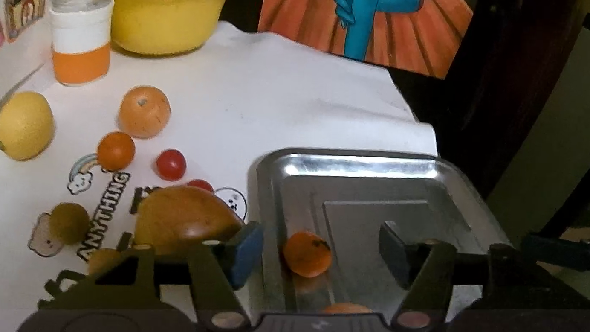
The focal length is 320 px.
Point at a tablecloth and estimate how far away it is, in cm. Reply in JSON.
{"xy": [276, 94], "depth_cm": 38.1}
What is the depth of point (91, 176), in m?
0.203
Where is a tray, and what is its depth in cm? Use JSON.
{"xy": [348, 169], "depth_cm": 28.6}
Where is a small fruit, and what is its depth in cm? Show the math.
Pixel: (308, 253)
Endpoints: (287, 267), (325, 242)
Size in pixels = √((325 - 287)² + (267 - 242)²) = 45 px
True size ≈ 2.8 cm
Depth = focal length × true size / size in pixels = 320 × 2.8 / 45 = 19.9 cm
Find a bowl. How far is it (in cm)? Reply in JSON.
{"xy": [171, 20], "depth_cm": 34.0}
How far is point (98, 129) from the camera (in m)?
0.246
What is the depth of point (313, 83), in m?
0.437
